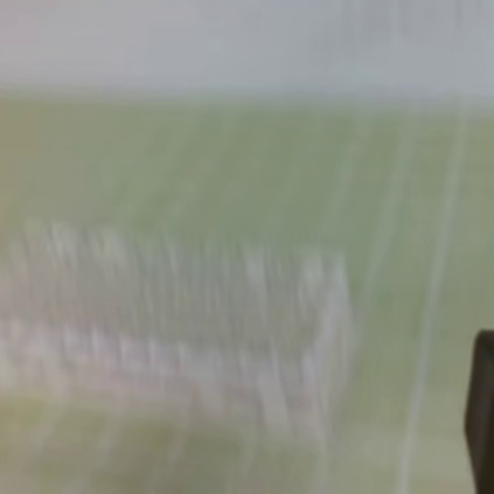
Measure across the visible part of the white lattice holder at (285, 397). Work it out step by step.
Actual size ~ 23.0 cm
Edges: (8, 391), (350, 347)
Size in the image = sqrt((350 - 8)**2 + (391 - 347)**2) = 345 px
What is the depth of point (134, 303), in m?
0.448
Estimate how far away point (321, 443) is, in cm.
42.6
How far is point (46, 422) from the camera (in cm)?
45.7
